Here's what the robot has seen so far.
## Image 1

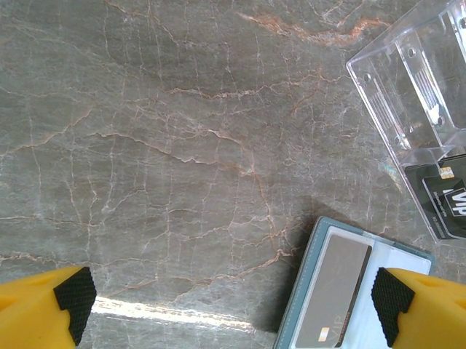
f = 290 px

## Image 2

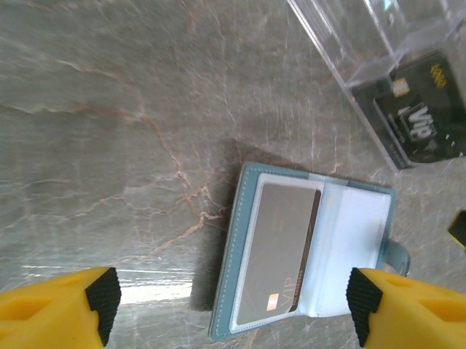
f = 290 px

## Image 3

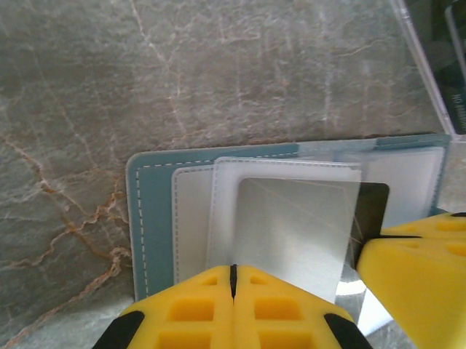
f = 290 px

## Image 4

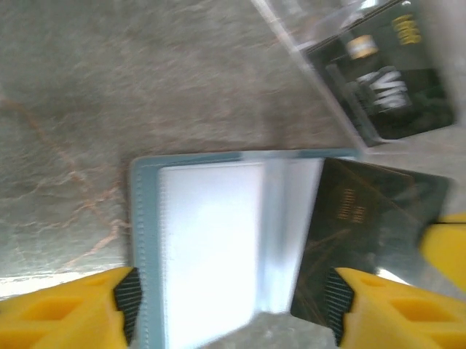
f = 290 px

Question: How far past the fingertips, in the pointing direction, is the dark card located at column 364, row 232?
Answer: Something like 3.8 centimetres.

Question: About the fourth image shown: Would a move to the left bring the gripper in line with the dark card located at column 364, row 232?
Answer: No

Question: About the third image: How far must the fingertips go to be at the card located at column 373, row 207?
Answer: Around 5.7 centimetres, I'd say.

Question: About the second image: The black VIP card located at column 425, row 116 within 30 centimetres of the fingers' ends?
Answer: Yes

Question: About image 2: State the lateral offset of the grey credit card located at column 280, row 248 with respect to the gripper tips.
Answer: About 3.0 centimetres right.

